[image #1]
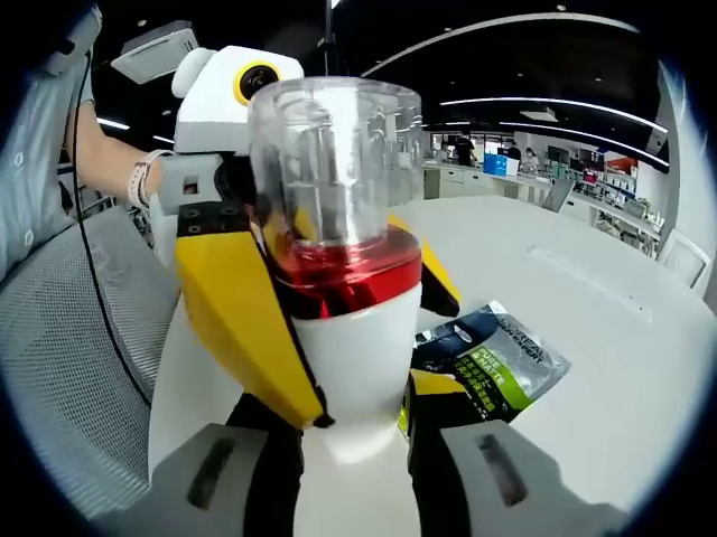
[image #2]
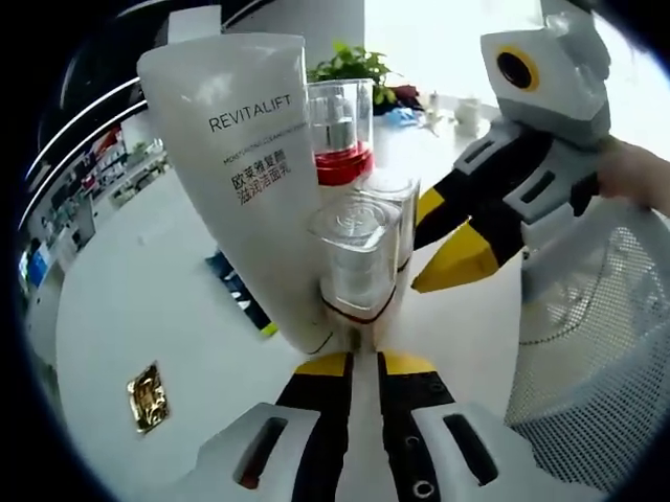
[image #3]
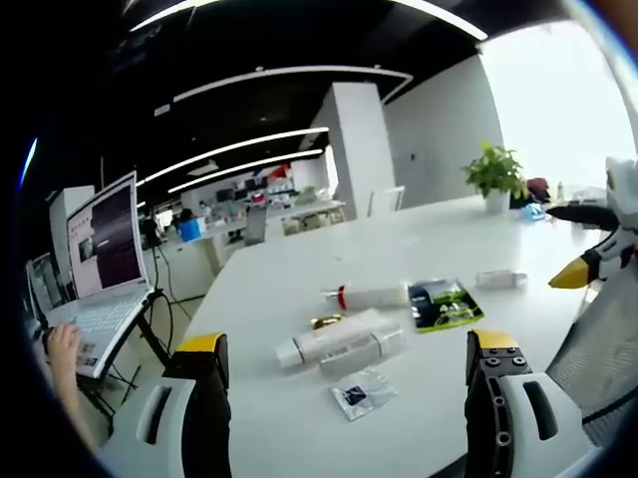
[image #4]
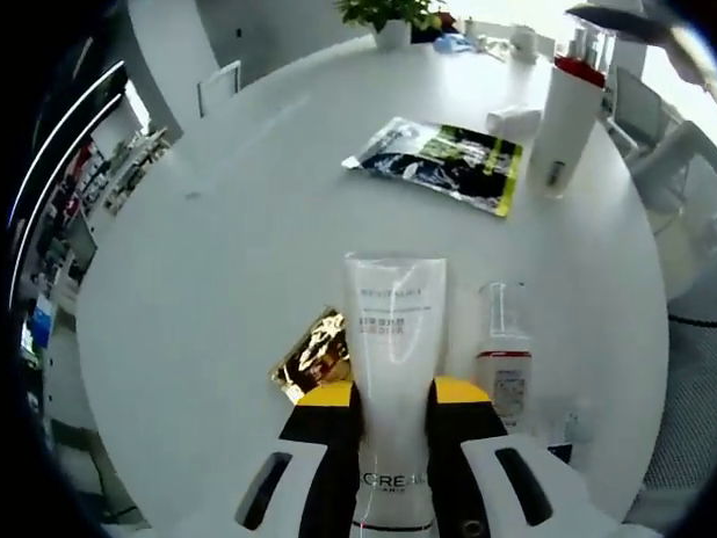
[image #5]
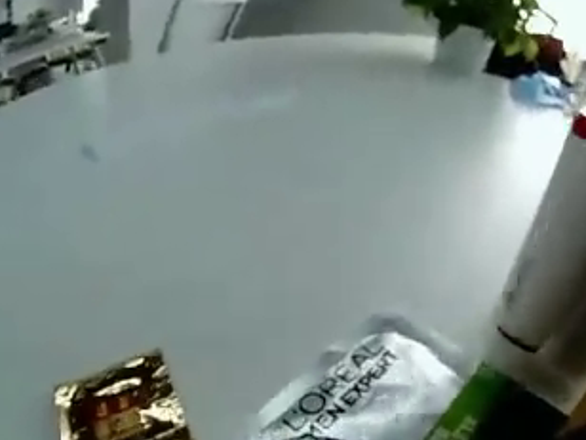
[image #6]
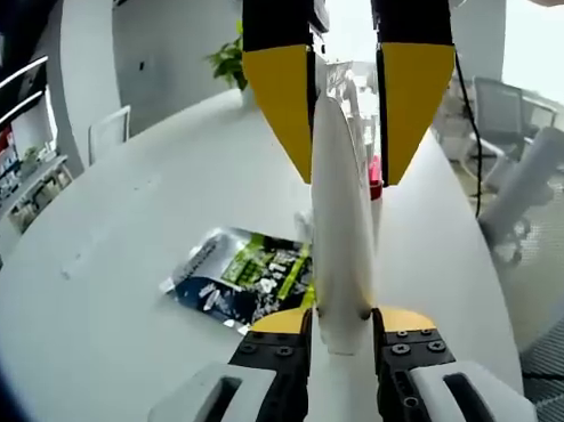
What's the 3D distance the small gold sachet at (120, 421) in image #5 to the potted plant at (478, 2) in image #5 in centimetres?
Roughly 99.9 centimeters in a straight line.
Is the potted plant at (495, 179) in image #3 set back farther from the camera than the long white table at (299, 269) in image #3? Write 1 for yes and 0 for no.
1
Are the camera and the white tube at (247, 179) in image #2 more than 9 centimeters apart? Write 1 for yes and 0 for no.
0
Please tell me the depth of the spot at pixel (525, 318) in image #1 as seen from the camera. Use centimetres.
It's 20.4 centimeters away.
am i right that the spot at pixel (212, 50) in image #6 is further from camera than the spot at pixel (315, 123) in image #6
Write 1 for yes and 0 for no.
1
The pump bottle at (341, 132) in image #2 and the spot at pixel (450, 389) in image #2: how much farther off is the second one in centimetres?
It's 4.3 centimeters farther away.
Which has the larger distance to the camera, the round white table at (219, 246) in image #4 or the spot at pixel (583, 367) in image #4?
The round white table at (219, 246) in image #4.
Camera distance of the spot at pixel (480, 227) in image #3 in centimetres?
About 69.1 centimeters.
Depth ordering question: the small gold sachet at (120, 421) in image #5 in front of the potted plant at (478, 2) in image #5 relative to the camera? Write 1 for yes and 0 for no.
1
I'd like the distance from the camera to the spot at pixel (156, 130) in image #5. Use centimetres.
It's 45.6 centimeters away.
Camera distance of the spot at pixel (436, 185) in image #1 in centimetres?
Somewhere near 359.0 centimeters.
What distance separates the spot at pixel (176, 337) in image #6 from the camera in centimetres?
About 19.1 centimeters.
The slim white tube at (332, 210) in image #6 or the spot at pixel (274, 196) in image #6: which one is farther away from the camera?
It's the spot at pixel (274, 196) in image #6.
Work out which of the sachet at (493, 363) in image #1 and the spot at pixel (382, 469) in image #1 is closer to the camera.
The spot at pixel (382, 469) in image #1 is nearer.
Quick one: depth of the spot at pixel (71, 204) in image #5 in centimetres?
32.0 centimeters, roughly.
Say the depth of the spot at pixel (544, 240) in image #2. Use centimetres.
Roughly 7.5 centimeters from the viewpoint.
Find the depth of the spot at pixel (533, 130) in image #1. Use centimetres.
351.4 centimeters.
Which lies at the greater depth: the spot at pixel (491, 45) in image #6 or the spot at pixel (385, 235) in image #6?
Probably the spot at pixel (491, 45) in image #6.
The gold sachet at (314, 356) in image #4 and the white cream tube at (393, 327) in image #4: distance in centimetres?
It's about 6.2 centimeters.
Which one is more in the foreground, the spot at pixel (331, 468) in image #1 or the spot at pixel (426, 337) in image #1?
The spot at pixel (331, 468) in image #1, by the look of it.
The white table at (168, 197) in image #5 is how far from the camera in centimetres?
The camera is 32.0 centimeters from the white table at (168, 197) in image #5.
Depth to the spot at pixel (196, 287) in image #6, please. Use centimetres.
I'd say 23.2 centimeters.
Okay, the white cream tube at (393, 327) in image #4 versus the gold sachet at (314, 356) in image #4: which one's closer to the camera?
That's the white cream tube.
